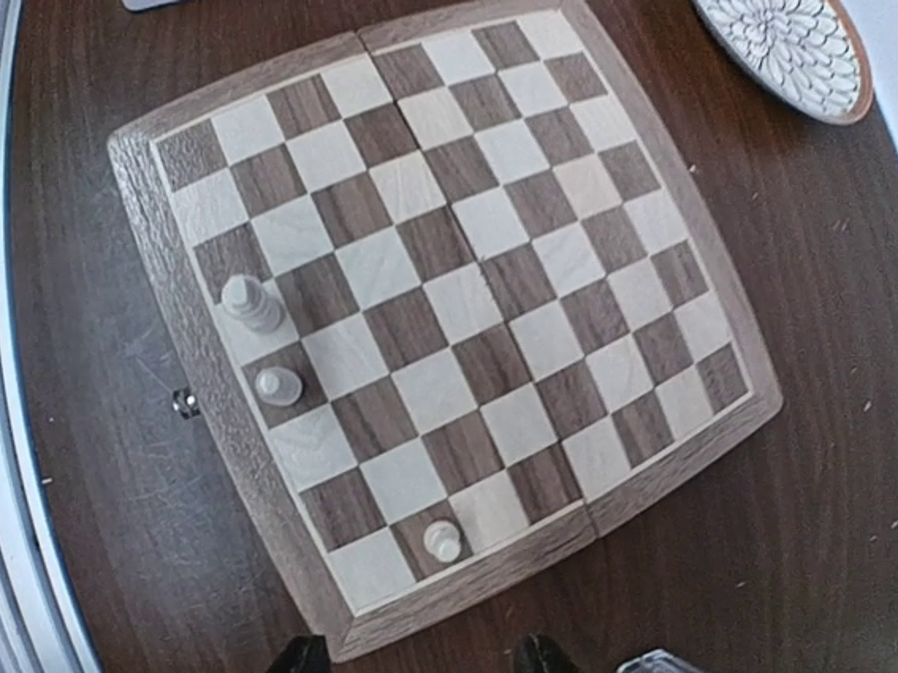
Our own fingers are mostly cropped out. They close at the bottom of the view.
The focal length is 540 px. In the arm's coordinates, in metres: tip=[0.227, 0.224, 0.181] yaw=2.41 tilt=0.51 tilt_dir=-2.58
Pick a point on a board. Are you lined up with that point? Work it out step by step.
Board: at (520, 339)
Spot straight below the gripper: (372, 524)
Error right in the picture ≈ 0.069 m
Error up in the picture ≈ 0.083 m
Picture right, in the arm's axes = (cos(yaw), sin(yaw)) = (cos(2.41), sin(2.41)) = (-0.744, 0.668)
Picture up, in the arm's axes = (-sin(yaw), cos(yaw)) = (-0.668, -0.744)
Move = error right * picture right + error up * picture up = 0.069 * (-0.744, 0.668) + 0.083 * (-0.668, -0.744) = (-0.107, -0.016) m
New position = tip + move = (0.227, 0.224) + (-0.107, -0.016) = (0.120, 0.208) m
Length of the move = sqrt((-0.107)^2 + (-0.016)^2) = 0.108 m
Lined up (within 0.02 m)? 0.108 >= 0.02, so no
